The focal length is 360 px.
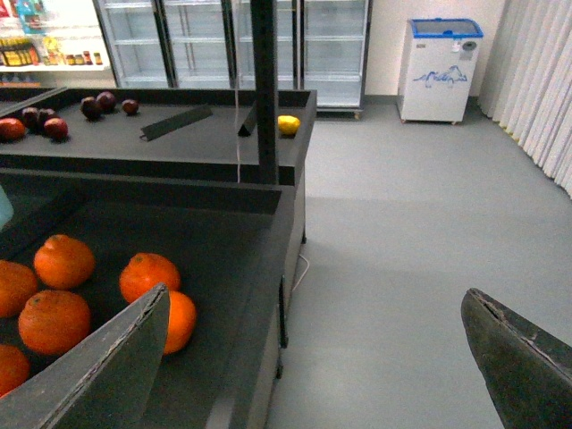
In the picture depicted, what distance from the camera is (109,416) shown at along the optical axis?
7.2 centimetres

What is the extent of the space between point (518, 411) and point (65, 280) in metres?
0.683

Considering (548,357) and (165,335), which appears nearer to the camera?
(548,357)

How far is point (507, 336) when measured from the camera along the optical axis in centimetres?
8.1

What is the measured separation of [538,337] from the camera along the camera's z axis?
76 millimetres

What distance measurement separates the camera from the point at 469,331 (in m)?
0.096

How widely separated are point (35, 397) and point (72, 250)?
2.148ft

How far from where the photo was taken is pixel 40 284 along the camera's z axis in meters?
0.655

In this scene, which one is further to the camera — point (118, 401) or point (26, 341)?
point (26, 341)

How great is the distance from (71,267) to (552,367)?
689 millimetres

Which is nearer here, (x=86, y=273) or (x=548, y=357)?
(x=548, y=357)

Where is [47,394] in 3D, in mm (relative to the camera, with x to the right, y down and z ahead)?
(-41, 31, 61)

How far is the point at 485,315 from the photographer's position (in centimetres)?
8.8

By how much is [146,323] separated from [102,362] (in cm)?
1.5

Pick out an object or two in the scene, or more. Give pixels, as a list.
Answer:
- post (264, 89)

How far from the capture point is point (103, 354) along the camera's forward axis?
7.0 centimetres

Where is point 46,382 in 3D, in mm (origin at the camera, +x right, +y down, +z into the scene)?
(-44, 30, 64)

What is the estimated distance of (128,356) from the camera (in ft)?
0.251
